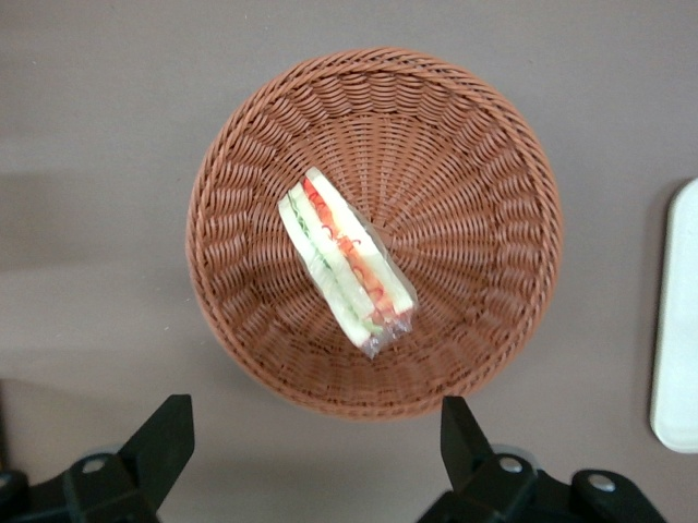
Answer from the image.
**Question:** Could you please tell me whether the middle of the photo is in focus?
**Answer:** Yes, it looks reasonably sharp.

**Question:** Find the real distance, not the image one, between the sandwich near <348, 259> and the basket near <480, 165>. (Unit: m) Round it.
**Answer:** Approx. 0.15 metres.

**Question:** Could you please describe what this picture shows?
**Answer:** A plastic-wrapped sandwich lies in a round reddish-brown wicker basket on a grey surface, with black gripper fingers at the bottom and part of a white object at the right edge.

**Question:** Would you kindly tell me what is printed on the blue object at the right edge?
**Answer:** The object at the right edge is white, not blue, and no print is visible on it.

